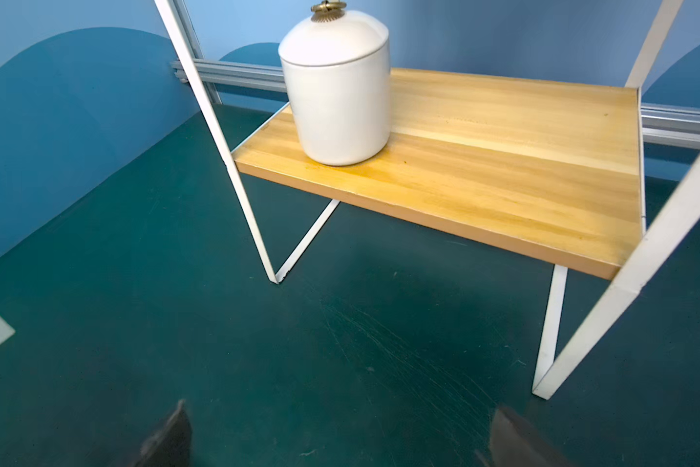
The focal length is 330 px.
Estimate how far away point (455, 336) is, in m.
0.337
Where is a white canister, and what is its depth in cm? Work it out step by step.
Position in the image: (336, 48)
Edges: (285, 85), (388, 81)
Span in the image = √((388 − 285)² + (85 − 81)²) = 103 px
Physical span ≈ 7.2 cm
Depth = focal length × physical span ÷ span in the image = 330 × 7.2 ÷ 103 = 23.1 cm
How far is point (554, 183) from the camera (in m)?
0.228
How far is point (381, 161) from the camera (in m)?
0.271
